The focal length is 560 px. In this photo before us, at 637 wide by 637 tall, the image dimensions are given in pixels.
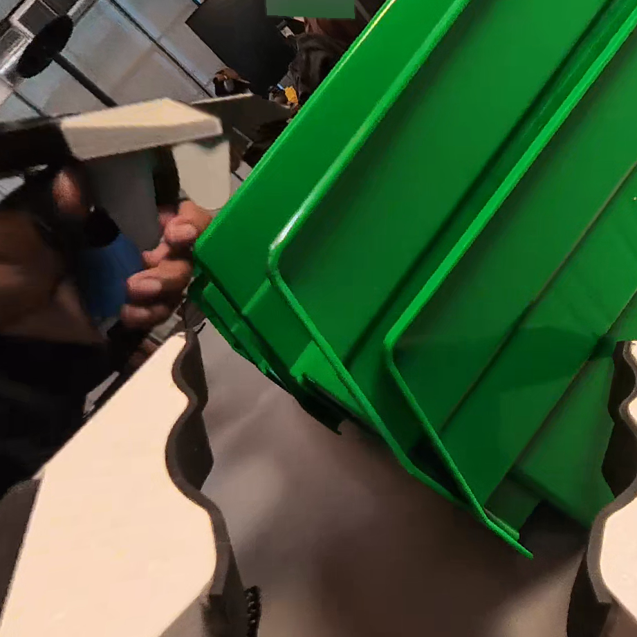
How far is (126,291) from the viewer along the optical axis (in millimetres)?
338

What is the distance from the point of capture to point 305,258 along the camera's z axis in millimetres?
110

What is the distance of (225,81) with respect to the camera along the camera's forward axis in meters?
5.48

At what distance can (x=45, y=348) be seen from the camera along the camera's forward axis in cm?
34.9

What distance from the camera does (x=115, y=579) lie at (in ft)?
0.24

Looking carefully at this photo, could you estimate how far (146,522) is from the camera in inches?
3.17

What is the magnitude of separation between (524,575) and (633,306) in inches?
3.58

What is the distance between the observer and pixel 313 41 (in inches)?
91.84

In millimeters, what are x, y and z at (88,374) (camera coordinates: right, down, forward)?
(-133, 37, 363)

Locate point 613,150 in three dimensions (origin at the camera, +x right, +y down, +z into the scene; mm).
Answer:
(70, -39, 126)

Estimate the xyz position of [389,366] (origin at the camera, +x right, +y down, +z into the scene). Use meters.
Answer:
(0.016, 0.010, 0.114)

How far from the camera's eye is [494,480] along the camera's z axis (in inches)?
5.12

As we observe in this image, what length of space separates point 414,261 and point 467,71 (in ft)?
0.13

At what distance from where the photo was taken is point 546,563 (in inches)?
6.25
